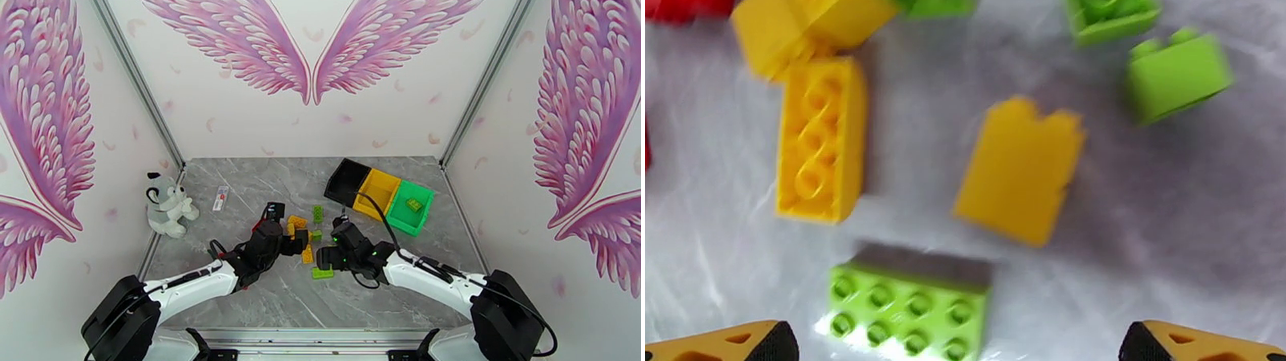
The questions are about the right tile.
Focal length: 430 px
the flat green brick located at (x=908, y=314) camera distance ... 15.1 cm
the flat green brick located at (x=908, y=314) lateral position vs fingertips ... Left 2.0 cm
